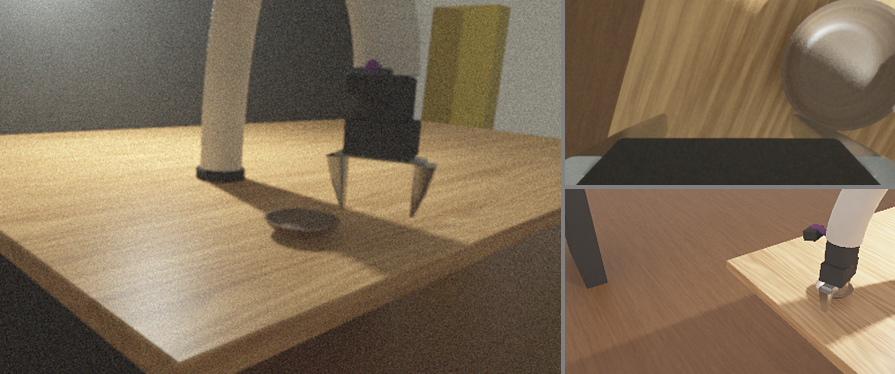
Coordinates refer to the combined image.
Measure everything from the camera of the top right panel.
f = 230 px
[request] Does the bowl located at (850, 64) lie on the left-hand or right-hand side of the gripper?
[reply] right
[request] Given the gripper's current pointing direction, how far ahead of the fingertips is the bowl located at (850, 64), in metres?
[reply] 0.03
